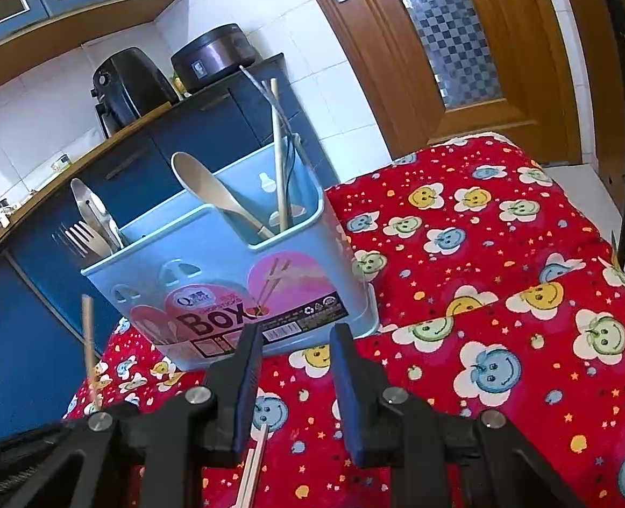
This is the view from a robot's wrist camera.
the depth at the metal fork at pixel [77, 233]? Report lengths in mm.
Estimated at 229 millimetres.
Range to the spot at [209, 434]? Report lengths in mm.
Roughly 68 millimetres.
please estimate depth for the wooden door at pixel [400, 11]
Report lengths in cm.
Somewhere near 93.3 centimetres.
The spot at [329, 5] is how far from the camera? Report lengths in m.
0.997 metres, roughly.
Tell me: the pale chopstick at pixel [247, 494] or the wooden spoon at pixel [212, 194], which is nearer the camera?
The pale chopstick sits closer.
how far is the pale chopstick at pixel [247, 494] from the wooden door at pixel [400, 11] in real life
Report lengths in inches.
approx 52.7 inches
